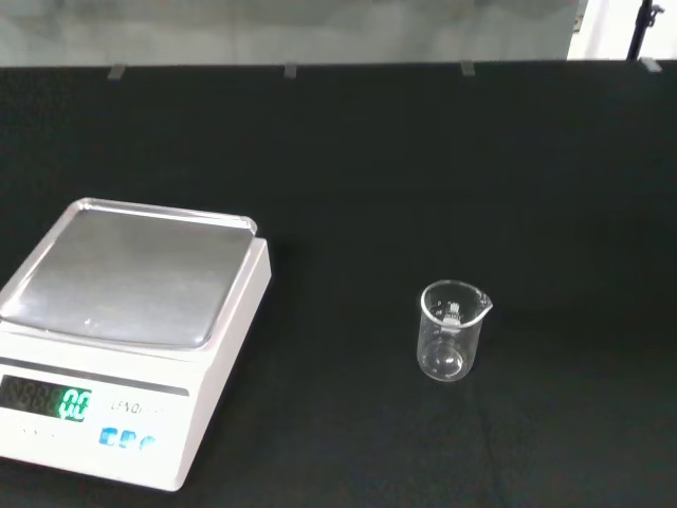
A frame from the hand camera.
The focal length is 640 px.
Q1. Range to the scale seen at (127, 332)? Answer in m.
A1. around 0.515 m

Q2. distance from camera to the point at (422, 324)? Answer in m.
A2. around 0.534 m

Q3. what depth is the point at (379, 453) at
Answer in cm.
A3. around 51.1 cm

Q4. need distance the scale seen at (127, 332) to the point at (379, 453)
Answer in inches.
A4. around 8.7 in

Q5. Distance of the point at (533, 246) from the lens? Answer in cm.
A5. around 68.8 cm

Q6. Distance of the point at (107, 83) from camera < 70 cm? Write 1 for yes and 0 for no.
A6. 0

